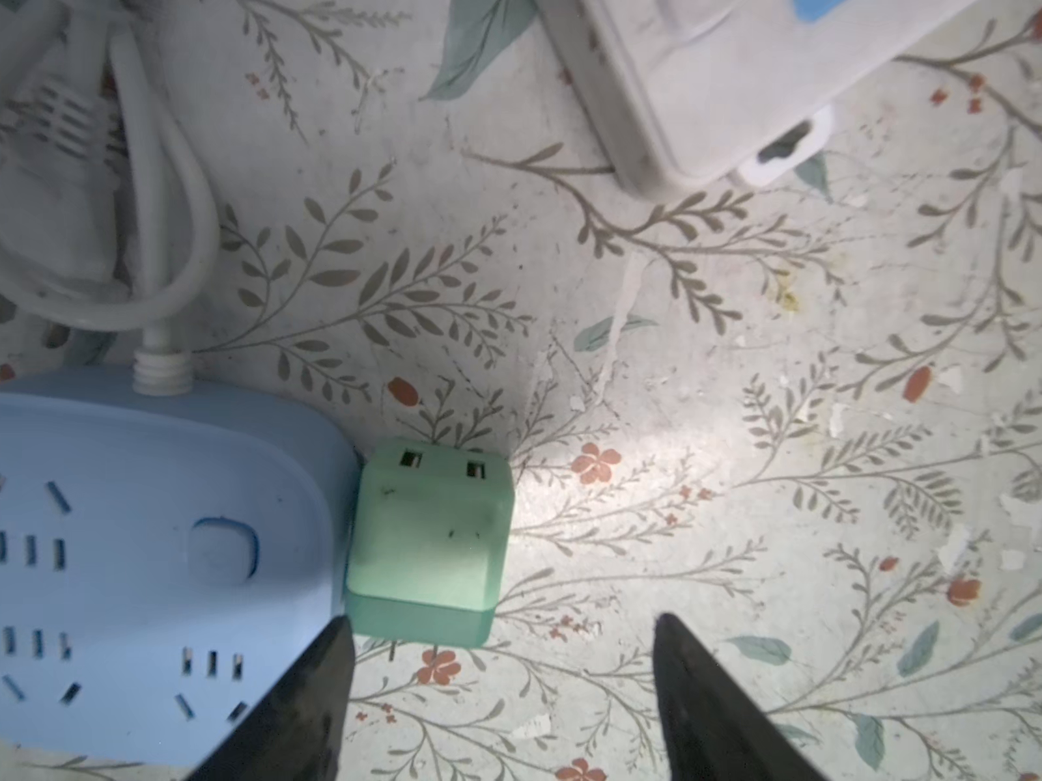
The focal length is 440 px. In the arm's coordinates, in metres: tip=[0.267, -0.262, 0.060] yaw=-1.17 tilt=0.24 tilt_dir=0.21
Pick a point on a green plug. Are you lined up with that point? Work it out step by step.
Green plug: pixel (432, 542)
Where the gripper would land: (494, 577)
Gap right in the picture: about -0.017 m
Gap up in the picture: about 0.009 m
Picture right, in the arm's axes = (cos(yaw), sin(yaw)) = (cos(-1.17), sin(-1.17)) = (0.390, -0.921)
Picture up, in the arm's axes = (-sin(yaw), cos(yaw)) = (0.921, 0.390)
Move = gap right * picture right + gap up * picture up = -0.017 * (0.390, -0.921) + 0.009 * (0.921, 0.390) = (0.002, 0.019) m
Goal = tip + move = (0.267, -0.262) + (0.002, 0.019) = (0.269, -0.243) m
Length of the move = sqrt(0.002^2 + 0.019^2) = 0.019 m
Lined up (within 0.02 m)? 0.019 < 0.02, so yes
